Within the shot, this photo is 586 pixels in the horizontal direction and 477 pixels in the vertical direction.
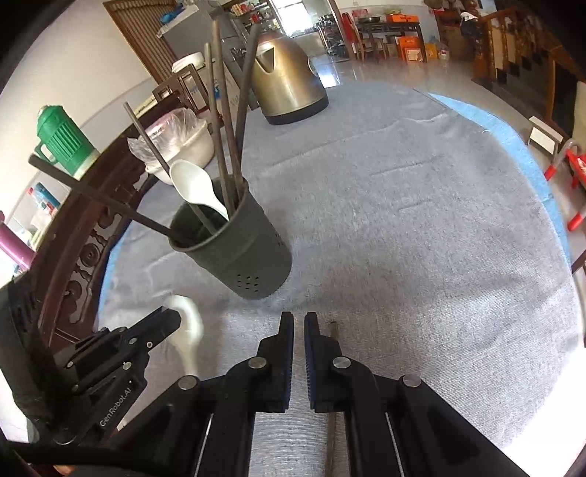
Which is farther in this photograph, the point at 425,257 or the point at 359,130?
the point at 359,130

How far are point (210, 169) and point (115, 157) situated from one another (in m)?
0.336

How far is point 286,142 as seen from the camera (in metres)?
0.417

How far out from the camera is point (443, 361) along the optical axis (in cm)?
13.3

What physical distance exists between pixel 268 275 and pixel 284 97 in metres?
0.400

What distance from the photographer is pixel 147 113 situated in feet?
1.924

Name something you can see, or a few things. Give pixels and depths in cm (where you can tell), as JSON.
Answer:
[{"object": "dark chopstick", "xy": [334, 328], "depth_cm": 18.5}, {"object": "green jug", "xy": [60, 142]}]

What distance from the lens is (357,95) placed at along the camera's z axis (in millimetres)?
465

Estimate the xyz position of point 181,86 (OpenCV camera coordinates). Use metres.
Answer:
(-0.747, -1.048, 1.142)

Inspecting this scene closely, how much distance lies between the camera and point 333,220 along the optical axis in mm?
259

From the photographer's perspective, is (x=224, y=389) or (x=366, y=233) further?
(x=366, y=233)

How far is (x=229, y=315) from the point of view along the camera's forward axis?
9.14 inches

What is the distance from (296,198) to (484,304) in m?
0.255

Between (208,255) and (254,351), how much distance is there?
4.07 inches

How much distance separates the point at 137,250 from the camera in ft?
1.322

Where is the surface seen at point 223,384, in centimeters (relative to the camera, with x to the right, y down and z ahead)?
(-2.3, 4.7, 6.1)

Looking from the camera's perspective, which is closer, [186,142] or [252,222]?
[252,222]

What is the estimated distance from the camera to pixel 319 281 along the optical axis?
21.9 cm
